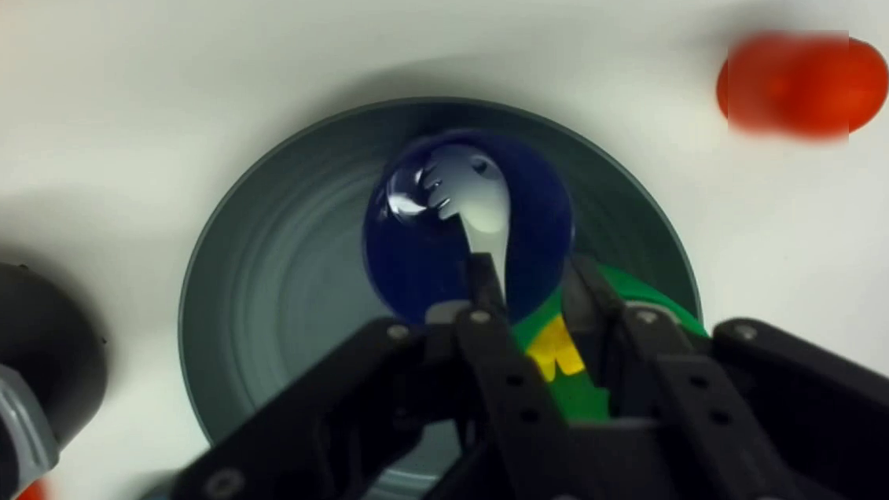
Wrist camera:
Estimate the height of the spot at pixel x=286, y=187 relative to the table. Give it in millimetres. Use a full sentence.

Measured up from the table, the spot at pixel x=286, y=187 is at 23 mm.

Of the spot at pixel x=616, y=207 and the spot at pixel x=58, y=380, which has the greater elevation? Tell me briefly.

The one that's higher is the spot at pixel x=58, y=380.

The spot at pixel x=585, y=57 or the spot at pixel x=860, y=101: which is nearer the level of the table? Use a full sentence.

Of the spot at pixel x=585, y=57 and the spot at pixel x=860, y=101, the spot at pixel x=585, y=57 is lower.

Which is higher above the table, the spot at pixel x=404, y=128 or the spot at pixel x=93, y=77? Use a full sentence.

Of the spot at pixel x=404, y=128 and the spot at pixel x=93, y=77, the spot at pixel x=404, y=128 is higher.

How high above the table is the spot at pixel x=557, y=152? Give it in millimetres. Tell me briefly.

The spot at pixel x=557, y=152 is 19 mm above the table.

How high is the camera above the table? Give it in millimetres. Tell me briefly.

The camera is 286 mm above the table.

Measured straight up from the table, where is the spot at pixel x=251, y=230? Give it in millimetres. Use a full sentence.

Measured up from the table, the spot at pixel x=251, y=230 is at 23 mm.

